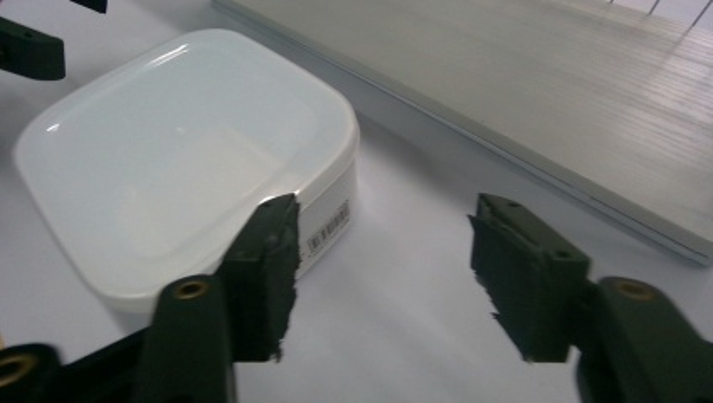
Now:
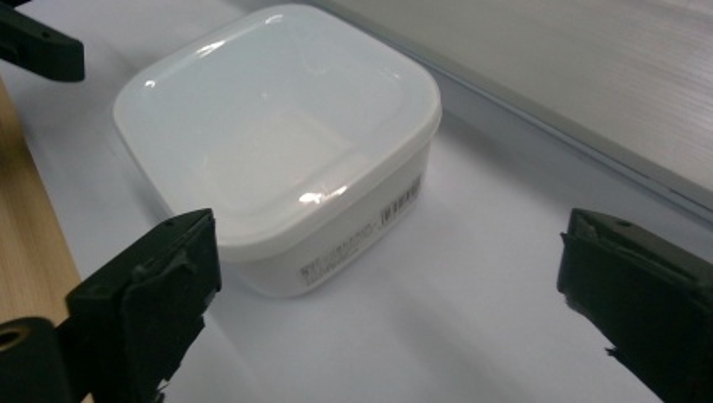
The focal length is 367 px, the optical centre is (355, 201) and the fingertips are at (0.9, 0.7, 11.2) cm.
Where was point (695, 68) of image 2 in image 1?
[611, 76]
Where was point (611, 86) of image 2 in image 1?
[535, 96]
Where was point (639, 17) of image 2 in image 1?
[562, 27]
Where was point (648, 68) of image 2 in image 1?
[569, 77]
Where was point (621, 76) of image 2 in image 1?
[545, 86]
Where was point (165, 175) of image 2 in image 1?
[73, 229]
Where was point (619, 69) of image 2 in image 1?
[543, 79]
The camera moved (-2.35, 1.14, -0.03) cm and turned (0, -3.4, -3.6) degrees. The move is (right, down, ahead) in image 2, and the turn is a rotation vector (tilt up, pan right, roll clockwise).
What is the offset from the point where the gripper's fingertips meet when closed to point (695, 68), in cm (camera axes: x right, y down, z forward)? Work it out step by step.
Same point in image 1: (611, 76)
Lens distortion: small
Without the rotation = (611, 76) rotated by (0, 3.4, 3.6) degrees = (653, 88)
Disparity in x = 653 - 695 = -42 px
Pixels from centre = 653 - 355 = 298 px
Depth = (focal length * move right - pixels from centre * move ahead) / disparity = (367 * (-2.35) - 298 * (-0.03)) / (-42) = (-862.45 - (-8.94)) / (-42) = -853.51 / (-42) = 20.3 cm
Right of the camera = (x - centre x) * depth / focal length = (695 - 355) * 20.3 / 367 = 18.8 cm
Down from the camera = (y - centre y) * depth / focal length = (68 - 201) * 20.3 / 367 = -7.4 cm
Offset = (right, down, depth) - fingertips = (18.8, -7.4, 20.3) - (0.9, 0.7, 11.2) = (17.9, -8.1, 9.1) cm
Between the fingers? no
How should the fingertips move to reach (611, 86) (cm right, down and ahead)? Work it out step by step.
Same point in image 1: (535, 96)
Lens distortion: small
Without the rotation = (535, 96) rotated by (0, 3.4, 3.6) degrees = (569, 105)
Disparity in x = 569 - 611 = -42 px
Pixels from centre = 569 - 355 = 214 px
Depth = (focal length * move right - pixels from centre * move ahead) / disparity = (367 * (-2.35) - 214 * (-0.03)) / (-42) = (-862.45 - (-6.42)) / (-42) = -856.03 / (-42) = 20.4 cm
Right of the camera: about 14.4 cm
Down from the camera: about -6.5 cm
Offset = (right, down, depth) - fingertips = (14.4, -6.5, 20.4) - (0.9, 0.7, 11.2) = (13.5, -7.2, 9.2) cm
Between the fingers? no
